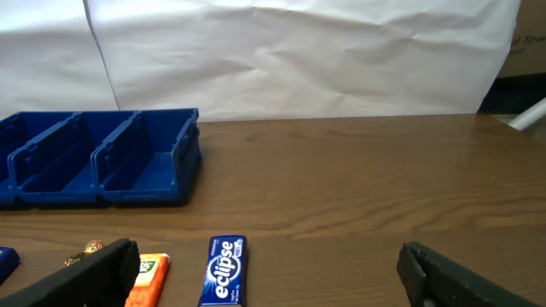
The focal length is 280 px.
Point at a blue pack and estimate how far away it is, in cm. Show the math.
Position in the image: (224, 286)
Edges: (207, 269), (246, 271)
Span in pixels = √((246 - 207)² + (271 - 269)²) = 39 px
True span ≈ 3.7 cm
Distance = focal length × true span / span in pixels = 280 × 3.7 / 39 = 26.6 cm
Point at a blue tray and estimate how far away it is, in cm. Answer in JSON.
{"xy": [147, 158], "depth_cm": 46.6}
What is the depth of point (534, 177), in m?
0.42
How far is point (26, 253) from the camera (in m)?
0.31
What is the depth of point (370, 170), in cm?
44.8
